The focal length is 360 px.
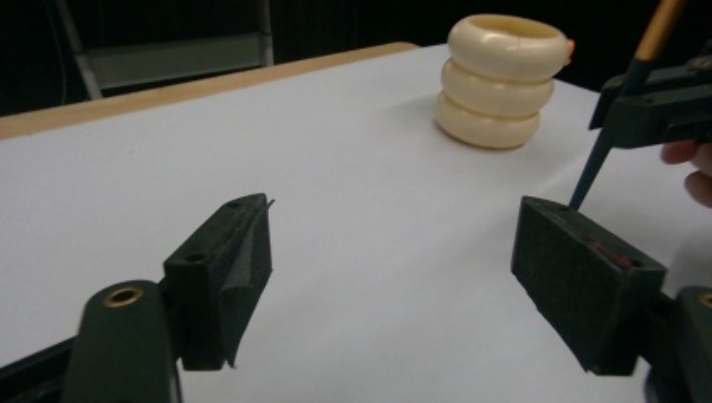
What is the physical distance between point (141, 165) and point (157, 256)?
10.5 centimetres

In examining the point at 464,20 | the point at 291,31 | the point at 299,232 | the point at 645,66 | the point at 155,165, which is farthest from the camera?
the point at 291,31

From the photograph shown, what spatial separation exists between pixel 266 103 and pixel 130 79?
138.9cm

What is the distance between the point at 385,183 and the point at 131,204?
7.12 inches

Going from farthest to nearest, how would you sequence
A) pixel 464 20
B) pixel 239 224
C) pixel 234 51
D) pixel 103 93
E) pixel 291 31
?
pixel 291 31 → pixel 234 51 → pixel 103 93 → pixel 464 20 → pixel 239 224

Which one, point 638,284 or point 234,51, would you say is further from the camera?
point 234,51

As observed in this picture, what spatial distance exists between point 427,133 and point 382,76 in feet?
0.526

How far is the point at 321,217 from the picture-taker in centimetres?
25.0

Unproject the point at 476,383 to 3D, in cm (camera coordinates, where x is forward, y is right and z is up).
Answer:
(16.7, 5.6, -8.4)

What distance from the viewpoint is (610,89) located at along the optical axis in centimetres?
15.7

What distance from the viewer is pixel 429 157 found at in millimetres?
325

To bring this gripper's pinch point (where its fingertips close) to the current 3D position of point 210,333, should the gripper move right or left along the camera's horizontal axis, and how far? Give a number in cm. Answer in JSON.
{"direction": "left", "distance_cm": 3.8}

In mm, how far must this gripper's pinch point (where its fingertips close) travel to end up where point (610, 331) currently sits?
61

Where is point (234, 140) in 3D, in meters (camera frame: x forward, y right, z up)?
(0.323, -0.107, 0.054)

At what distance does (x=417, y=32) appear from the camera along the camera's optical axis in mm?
1198

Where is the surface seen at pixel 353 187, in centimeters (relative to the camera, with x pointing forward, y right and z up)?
(28.1, -0.1, 1.1)

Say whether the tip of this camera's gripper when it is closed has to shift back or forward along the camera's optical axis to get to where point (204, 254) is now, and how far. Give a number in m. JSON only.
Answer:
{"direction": "back", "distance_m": 0.044}

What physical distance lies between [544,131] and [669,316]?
14.42 inches

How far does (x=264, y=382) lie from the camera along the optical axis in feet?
0.523

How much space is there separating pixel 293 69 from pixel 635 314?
1.723 ft

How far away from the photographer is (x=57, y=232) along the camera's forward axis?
0.715 ft

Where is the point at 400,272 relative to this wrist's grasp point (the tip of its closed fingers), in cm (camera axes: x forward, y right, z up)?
(10.4, 1.7, -3.6)

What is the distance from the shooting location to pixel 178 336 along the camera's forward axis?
6.6cm

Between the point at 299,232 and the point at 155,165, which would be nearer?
the point at 299,232

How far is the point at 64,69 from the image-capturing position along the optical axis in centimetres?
130.6

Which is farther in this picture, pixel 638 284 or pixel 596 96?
pixel 596 96

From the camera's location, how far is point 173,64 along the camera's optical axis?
5.046 ft
